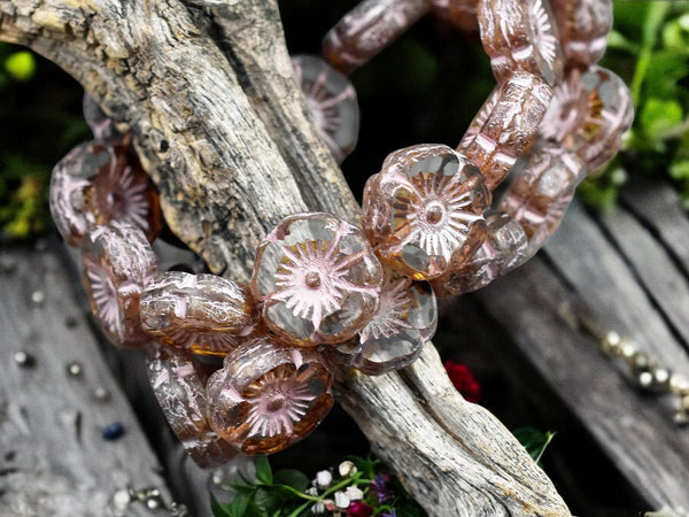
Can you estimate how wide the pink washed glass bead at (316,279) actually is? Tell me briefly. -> Looks like 1.2 centimeters.
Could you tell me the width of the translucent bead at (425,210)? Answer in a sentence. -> It measures about 1.2 centimeters.
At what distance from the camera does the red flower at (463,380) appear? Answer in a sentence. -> It's about 12.5 centimeters away.
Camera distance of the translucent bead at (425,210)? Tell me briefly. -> Looks like 10.5 centimeters.
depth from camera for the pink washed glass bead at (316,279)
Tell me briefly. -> Close to 10.5 centimeters.
